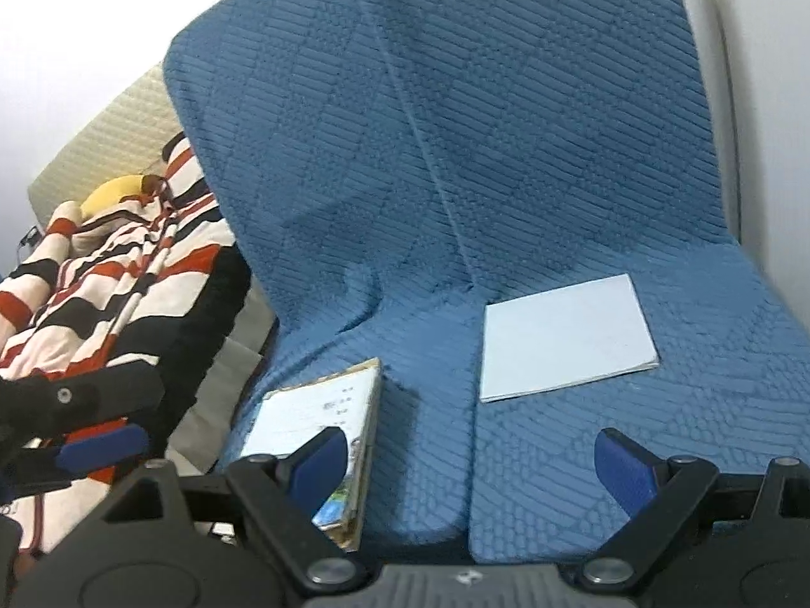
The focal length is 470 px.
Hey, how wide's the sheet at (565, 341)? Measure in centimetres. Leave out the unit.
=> 19.5
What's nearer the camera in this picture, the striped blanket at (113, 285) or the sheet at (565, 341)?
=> sheet
